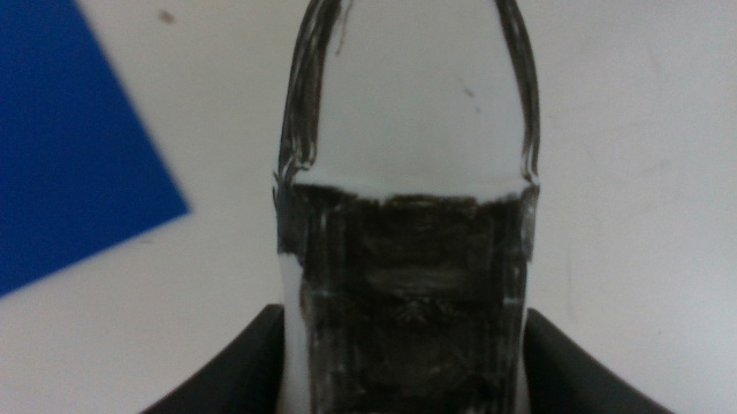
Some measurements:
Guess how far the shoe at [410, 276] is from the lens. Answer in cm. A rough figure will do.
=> Maybe 8 centimeters.
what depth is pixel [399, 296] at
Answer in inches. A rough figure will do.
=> Roughly 3 inches from the viewpoint.
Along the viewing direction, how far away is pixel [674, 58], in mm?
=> The camera is 160 millimeters from pixel [674, 58].
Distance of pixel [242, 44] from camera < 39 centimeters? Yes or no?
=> Yes
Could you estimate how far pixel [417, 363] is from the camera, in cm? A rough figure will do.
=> Approximately 8 centimeters.
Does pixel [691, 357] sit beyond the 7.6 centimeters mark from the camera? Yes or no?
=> Yes
